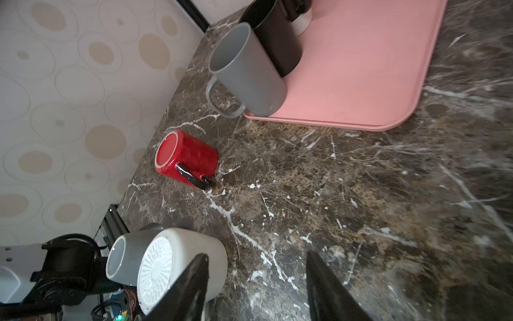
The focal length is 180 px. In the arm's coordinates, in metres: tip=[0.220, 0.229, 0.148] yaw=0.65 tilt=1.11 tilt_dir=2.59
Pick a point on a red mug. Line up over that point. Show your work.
Red mug: at (186, 157)
Going straight down, the gripper lands at: (329, 264)
Gap right in the picture ≈ -0.191 m
Gap up in the picture ≈ 0.153 m
Picture right, in the arm's axes = (cos(yaw), sin(yaw)) = (cos(0.65), sin(0.65)) = (0.796, 0.605)
Picture up, in the arm's axes = (-sin(yaw), cos(yaw)) = (-0.605, 0.796)
Move = gap right * picture right + gap up * picture up = -0.191 * (0.796, 0.605) + 0.153 * (-0.605, 0.796) = (-0.245, 0.006) m
New position = tip + move = (0.220, 0.229) + (-0.245, 0.006) = (-0.025, 0.235) m
Distance to move = sqrt((-0.245)^2 + 0.006^2) = 0.245 m
Already lined up (within 0.02 m)? 0.245 >= 0.02, so no
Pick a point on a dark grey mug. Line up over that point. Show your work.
Dark grey mug: at (241, 66)
Going straight down, the gripper lands at: (329, 264)
Gap right in the picture ≈ -0.040 m
Gap up in the picture ≈ 0.217 m
Picture right, in the arm's axes = (cos(yaw), sin(yaw)) = (cos(0.65), sin(0.65)) = (0.796, 0.605)
Picture up, in the arm's axes = (-sin(yaw), cos(yaw)) = (-0.605, 0.796)
Move = gap right * picture right + gap up * picture up = -0.040 * (0.796, 0.605) + 0.217 * (-0.605, 0.796) = (-0.163, 0.149) m
New position = tip + move = (0.220, 0.229) + (-0.163, 0.149) = (0.057, 0.378) m
Distance to move = sqrt((-0.163)^2 + 0.149^2) = 0.221 m
Already lined up (within 0.02 m)? 0.221 >= 0.02, so no
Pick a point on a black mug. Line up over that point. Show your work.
Black mug: at (269, 14)
Going straight down, the gripper lands at: (329, 264)
Gap right in the picture ≈ 0.007 m (as if seen from straight overhead; perspective puts the point's pixel left of the landing spot)
Gap up in the picture ≈ 0.294 m
Picture right, in the arm's axes = (cos(yaw), sin(yaw)) = (cos(0.65), sin(0.65)) = (0.796, 0.605)
Picture up, in the arm's axes = (-sin(yaw), cos(yaw)) = (-0.605, 0.796)
Move = gap right * picture right + gap up * picture up = 0.007 * (0.796, 0.605) + 0.294 * (-0.605, 0.796) = (-0.172, 0.238) m
New position = tip + move = (0.220, 0.229) + (-0.172, 0.238) = (0.048, 0.467) m
Distance to move = sqrt((-0.172)^2 + 0.238^2) = 0.294 m
Already lined up (within 0.02 m)? 0.294 >= 0.02, so no
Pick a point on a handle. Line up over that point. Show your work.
Handle: at (203, 183)
Going straight down, the gripper lands at: (329, 264)
Gap right in the picture ≈ -0.186 m
Gap up in the picture ≈ 0.122 m
Picture right, in the arm's axes = (cos(yaw), sin(yaw)) = (cos(0.65), sin(0.65)) = (0.796, 0.605)
Picture up, in the arm's axes = (-sin(yaw), cos(yaw)) = (-0.605, 0.796)
Move = gap right * picture right + gap up * picture up = -0.186 * (0.796, 0.605) + 0.122 * (-0.605, 0.796) = (-0.222, -0.015) m
New position = tip + move = (0.220, 0.229) + (-0.222, -0.015) = (-0.002, 0.214) m
Distance to move = sqrt((-0.222)^2 + (-0.015)^2) = 0.223 m
Already lined up (within 0.02 m)? 0.223 >= 0.02, so no
